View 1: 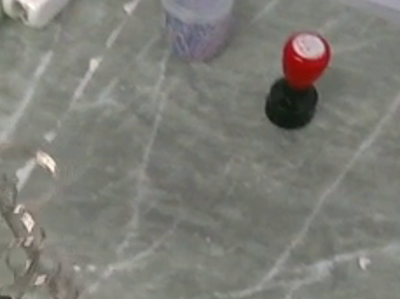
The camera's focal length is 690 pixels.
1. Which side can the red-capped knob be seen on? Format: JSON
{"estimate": "right"}
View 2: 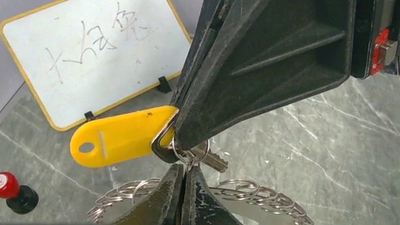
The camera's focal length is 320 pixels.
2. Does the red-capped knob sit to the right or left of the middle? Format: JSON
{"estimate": "left"}
